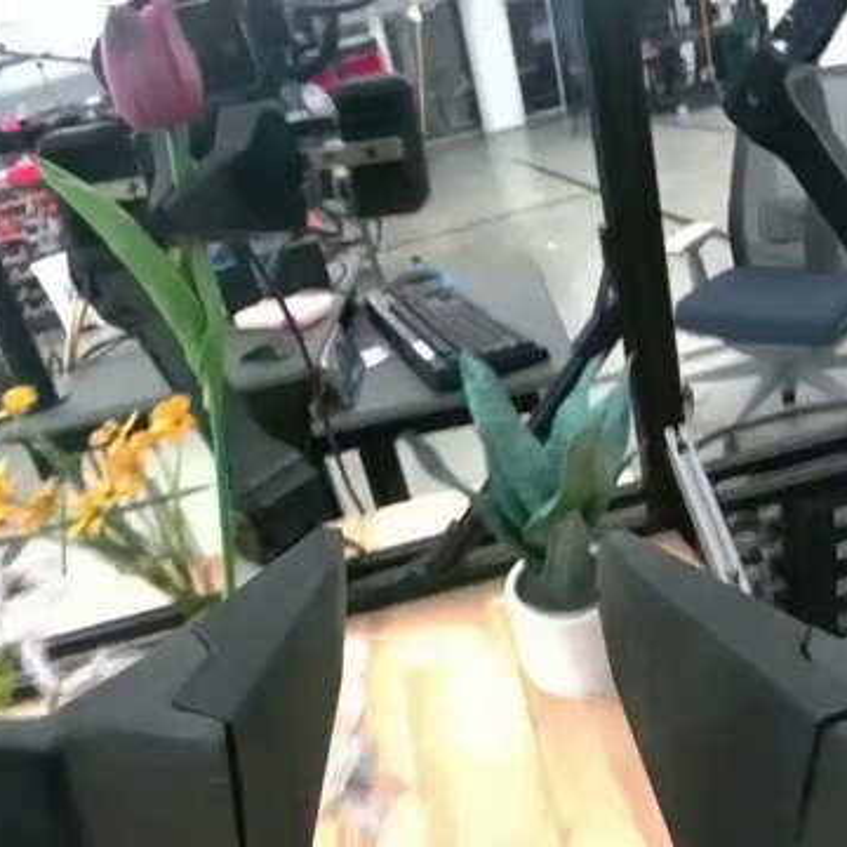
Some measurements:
> If the wrist camera were aimed at the red tulip at (154, 81), which way should it pan to aim at the spiky potted plant at (542, 502), left or right?
right
> In a Ken Burns effect going from the red tulip at (154, 81) to the spiky potted plant at (542, 502), does the view drift right or left?
right
> Which wording, closer to or farther from, turns 'the red tulip at (154, 81) is ___ the lens than the spiky potted plant at (542, 502)' into an incorrect statement?
farther from
> If the rule is 'grab the spiky potted plant at (542, 502) unless it is farther from the camera than the red tulip at (154, 81)', should the spiky potted plant at (542, 502) be grabbed?
no
